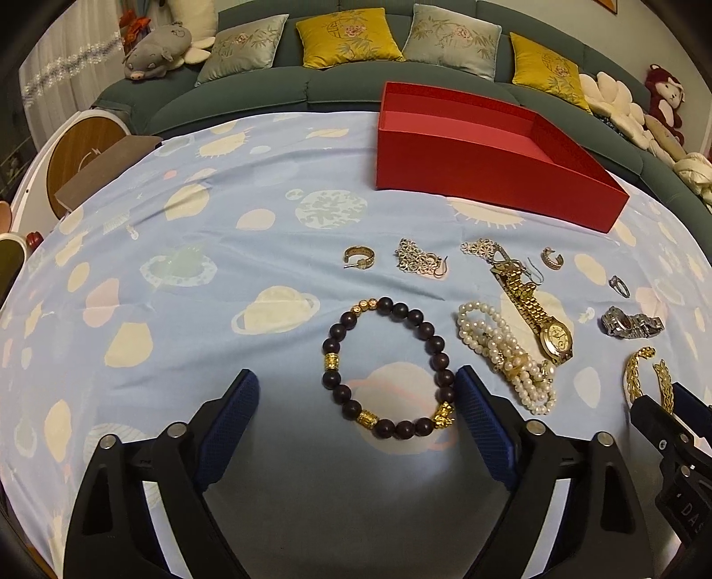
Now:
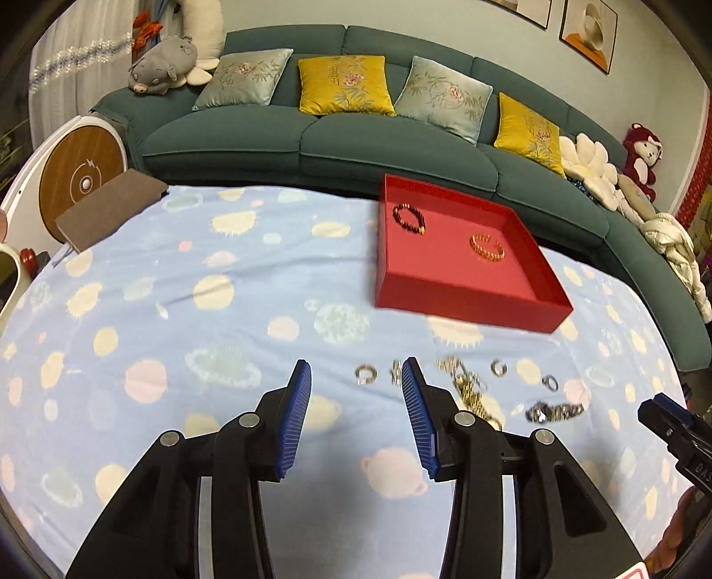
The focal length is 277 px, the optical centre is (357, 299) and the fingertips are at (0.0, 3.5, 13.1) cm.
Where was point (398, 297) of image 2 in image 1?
[404, 173]
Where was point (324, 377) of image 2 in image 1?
[298, 266]
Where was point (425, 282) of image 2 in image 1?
[430, 138]
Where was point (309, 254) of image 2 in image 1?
[297, 149]
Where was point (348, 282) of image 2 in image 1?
[343, 170]
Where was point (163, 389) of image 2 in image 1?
[114, 308]
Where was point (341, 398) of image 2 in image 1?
[319, 291]
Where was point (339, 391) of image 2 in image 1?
[317, 281]
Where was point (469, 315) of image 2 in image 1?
[500, 198]
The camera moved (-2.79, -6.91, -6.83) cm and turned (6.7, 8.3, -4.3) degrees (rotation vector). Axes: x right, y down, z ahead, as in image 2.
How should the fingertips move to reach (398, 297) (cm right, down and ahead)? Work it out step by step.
Match in image 1: (404, 173)
Lens distortion: too large to triangulate
Depth by eye ≈ 26.4 cm
Right of the camera = (x - centre x) * depth / focal length = (398 - 357) * 26.4 / 277 = 3.9 cm
Down from the camera = (y - centre y) * depth / focal length = (297 - 299) * 26.4 / 277 = -0.2 cm
From the fingertips = (right, down, depth) - fingertips = (3.9, -0.2, 26.4) - (0.0, 3.5, 13.1) = (3.9, -3.7, 13.3) cm
Between the fingers? no
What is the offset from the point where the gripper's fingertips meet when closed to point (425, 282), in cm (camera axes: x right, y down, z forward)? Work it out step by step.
Match in image 1: (430, 138)
Lens distortion: too large to triangulate
Depth by eye ≈ 24.6 cm
Right of the camera = (x - centre x) * depth / focal length = (425 - 357) * 24.6 / 277 = 6.0 cm
Down from the camera = (y - centre y) * depth / focal length = (282 - 299) * 24.6 / 277 = -1.5 cm
From the fingertips = (right, down, depth) - fingertips = (6.0, -1.5, 24.6) - (0.0, 3.5, 13.1) = (6.0, -5.0, 11.5) cm
Between the fingers? no
